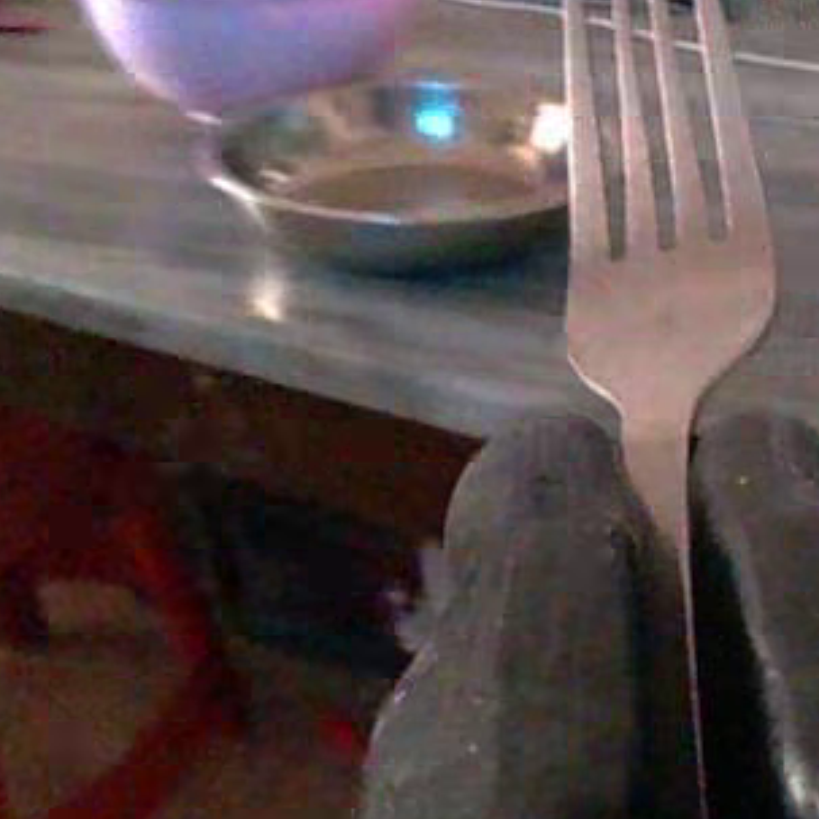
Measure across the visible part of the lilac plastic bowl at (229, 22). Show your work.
Real size: about 12.1 cm
Endpoints: (93, 22), (406, 22)
Apparent size = 406 - 93 = 313 px
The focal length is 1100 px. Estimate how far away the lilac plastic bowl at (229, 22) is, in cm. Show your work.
Depth = focal length * real size / apparent size = 1100 * 12.1 / 313 = 42.5 cm
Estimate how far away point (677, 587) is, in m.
0.087
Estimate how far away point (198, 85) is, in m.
0.421
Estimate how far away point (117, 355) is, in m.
0.351
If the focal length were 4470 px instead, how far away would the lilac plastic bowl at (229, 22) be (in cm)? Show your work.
Depth = focal length * real size / apparent size = 4470 * 12.1 / 313 = 172.8 cm
